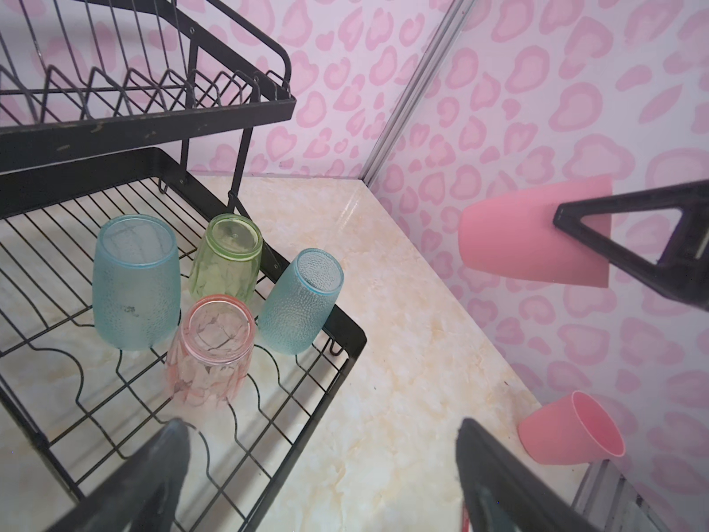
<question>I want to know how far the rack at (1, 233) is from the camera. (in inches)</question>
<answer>13.1</answer>
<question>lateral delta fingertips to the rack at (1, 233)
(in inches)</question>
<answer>14.1 to the left</answer>
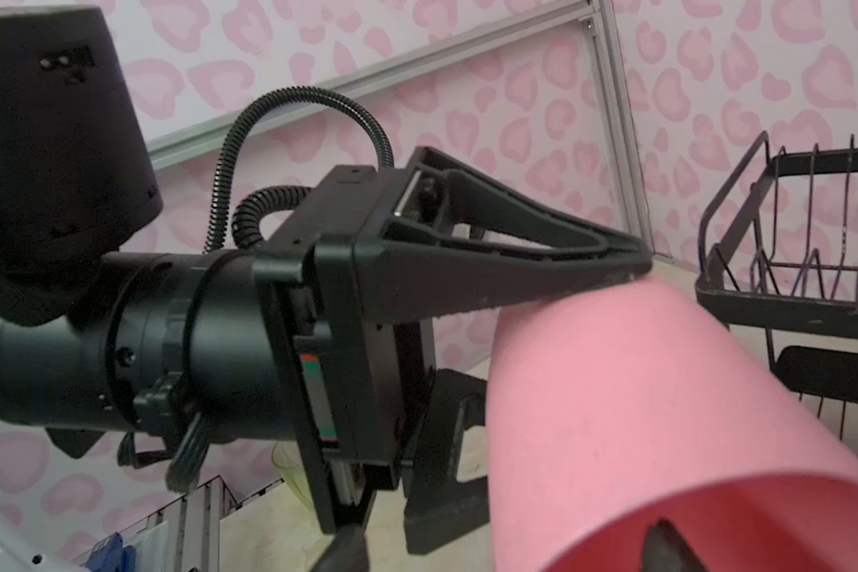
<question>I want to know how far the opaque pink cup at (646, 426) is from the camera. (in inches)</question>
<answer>3.9</answer>
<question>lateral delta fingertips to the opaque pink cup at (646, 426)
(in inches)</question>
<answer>1.1 to the right</answer>
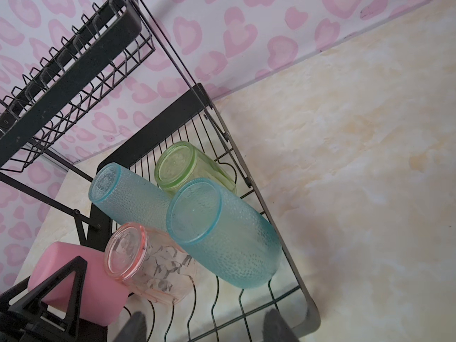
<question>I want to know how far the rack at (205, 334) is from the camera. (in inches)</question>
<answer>10.4</answer>
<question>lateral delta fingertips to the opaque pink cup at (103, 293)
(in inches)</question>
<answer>4.8 to the left</answer>
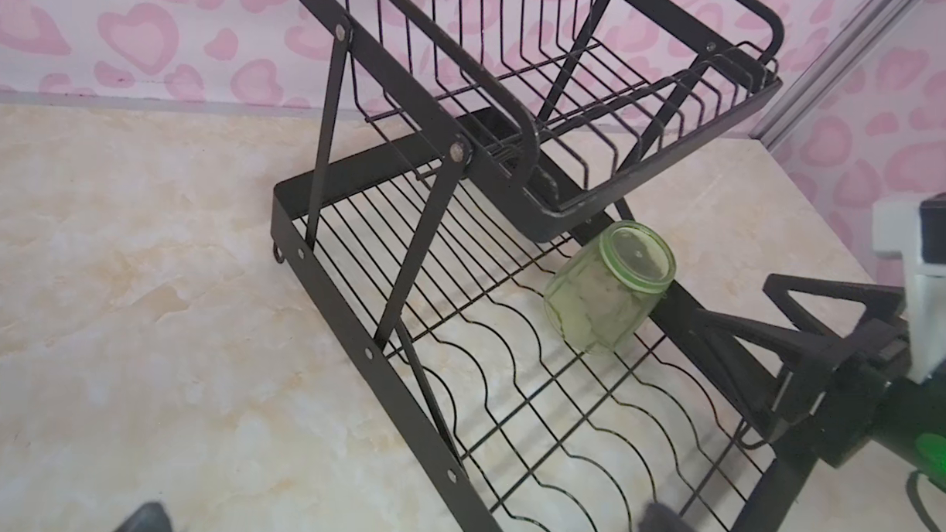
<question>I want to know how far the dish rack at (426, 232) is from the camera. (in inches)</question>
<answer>11.0</answer>
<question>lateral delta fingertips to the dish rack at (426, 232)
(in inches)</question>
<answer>0.5 to the right</answer>
